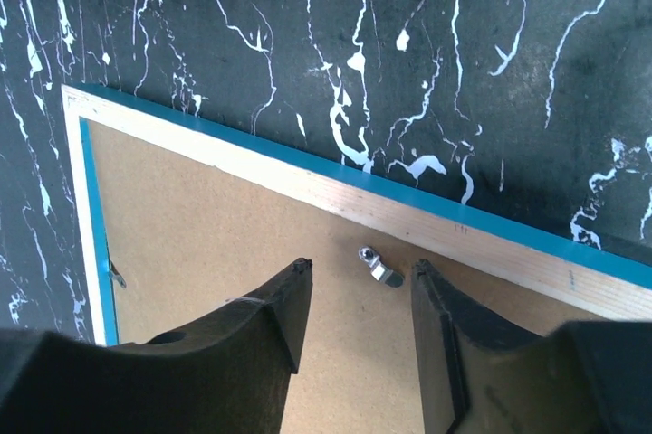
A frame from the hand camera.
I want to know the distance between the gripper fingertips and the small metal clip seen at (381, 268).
Roughly 1.4 cm
